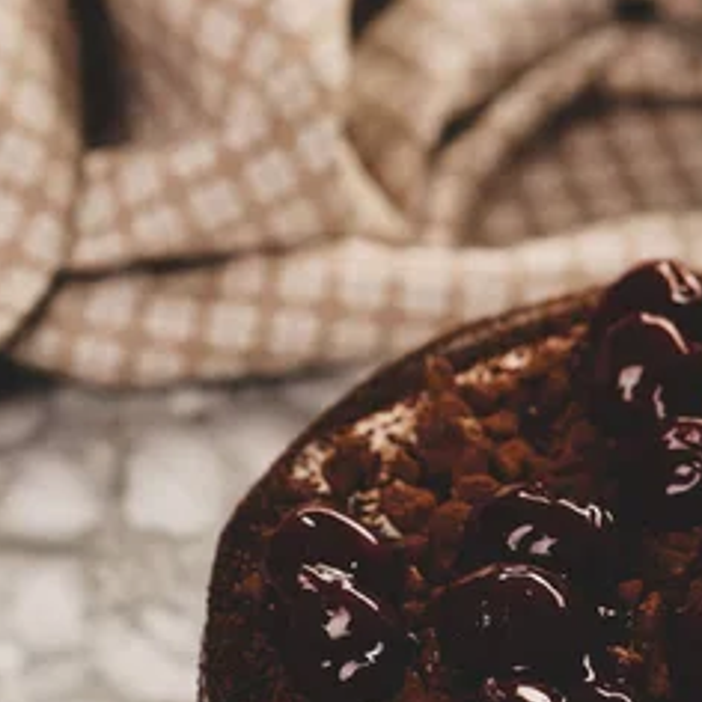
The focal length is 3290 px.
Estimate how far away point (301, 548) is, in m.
0.47
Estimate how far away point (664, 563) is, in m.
0.47
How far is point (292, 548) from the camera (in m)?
0.47
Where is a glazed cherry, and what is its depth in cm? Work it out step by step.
Pixel: (545, 536)
Endpoints: (471, 522), (617, 551)
Apparent span = √((617 − 471)² + (551 − 522)²) = 149 px
Actual span ≈ 2.1 cm
Depth = focal length × actual span ÷ apparent span = 3290 × 2.1 ÷ 149 = 46.4 cm
